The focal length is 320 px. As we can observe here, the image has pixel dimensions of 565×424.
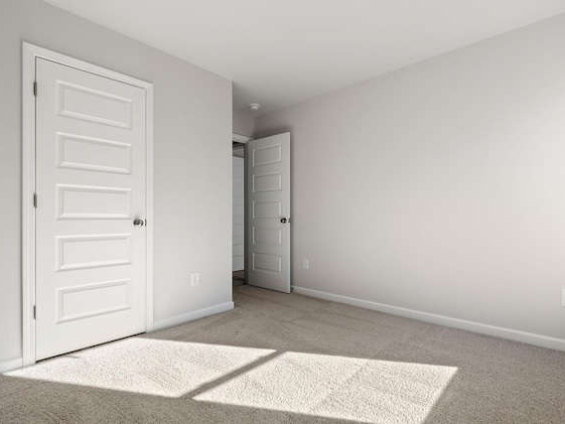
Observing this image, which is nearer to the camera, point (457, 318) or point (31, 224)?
point (31, 224)

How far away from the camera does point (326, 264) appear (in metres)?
4.02

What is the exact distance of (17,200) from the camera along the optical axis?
7.27 feet

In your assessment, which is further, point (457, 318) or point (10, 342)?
point (457, 318)

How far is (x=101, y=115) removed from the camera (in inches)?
103

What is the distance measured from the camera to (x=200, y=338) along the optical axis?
2.73m

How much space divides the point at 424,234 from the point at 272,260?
2113mm

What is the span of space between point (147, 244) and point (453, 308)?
113 inches

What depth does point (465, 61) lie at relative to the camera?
289 cm

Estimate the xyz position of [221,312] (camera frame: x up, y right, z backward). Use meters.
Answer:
(-1.08, -0.65, -3.47)

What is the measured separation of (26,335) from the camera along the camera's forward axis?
224 cm

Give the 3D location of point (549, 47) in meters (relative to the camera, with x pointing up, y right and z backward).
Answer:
(1.29, 2.09, -2.47)

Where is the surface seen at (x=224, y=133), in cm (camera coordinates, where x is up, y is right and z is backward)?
(86, -63, -357)

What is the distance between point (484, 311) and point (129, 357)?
9.58ft

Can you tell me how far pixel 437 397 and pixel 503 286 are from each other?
4.59 feet

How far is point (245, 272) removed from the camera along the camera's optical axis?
4944mm

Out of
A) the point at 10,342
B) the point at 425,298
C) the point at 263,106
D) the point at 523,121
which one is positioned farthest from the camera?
the point at 263,106

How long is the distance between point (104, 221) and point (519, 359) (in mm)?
3294

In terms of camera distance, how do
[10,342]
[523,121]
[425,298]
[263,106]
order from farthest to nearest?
[263,106], [425,298], [523,121], [10,342]

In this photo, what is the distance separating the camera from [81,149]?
2506mm

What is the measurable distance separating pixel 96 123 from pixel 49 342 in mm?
1660

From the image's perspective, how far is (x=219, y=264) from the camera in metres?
3.52

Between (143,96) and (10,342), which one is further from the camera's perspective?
(143,96)
